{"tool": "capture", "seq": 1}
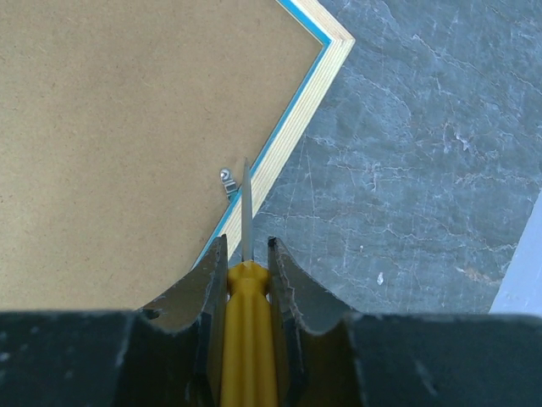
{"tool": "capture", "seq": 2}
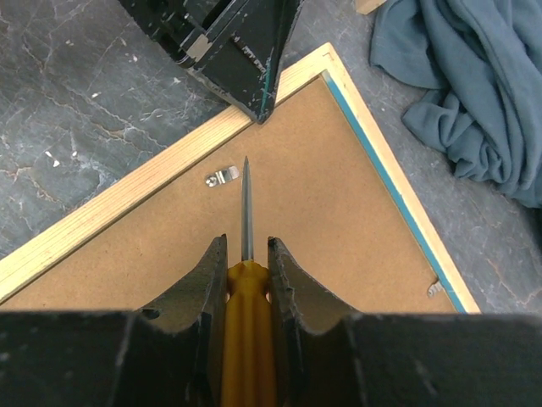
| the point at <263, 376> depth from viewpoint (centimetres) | 9 |
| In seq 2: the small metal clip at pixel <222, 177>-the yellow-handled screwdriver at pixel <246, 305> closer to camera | yellow-handled screwdriver |
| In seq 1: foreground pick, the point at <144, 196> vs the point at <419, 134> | point at <144, 196> |
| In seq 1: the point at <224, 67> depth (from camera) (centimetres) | 23 |
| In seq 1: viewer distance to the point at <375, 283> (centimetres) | 31 |
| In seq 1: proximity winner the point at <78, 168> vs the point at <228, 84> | point at <78, 168> |
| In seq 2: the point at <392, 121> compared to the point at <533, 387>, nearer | point at <533, 387> |
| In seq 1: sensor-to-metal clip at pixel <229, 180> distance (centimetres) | 23 |
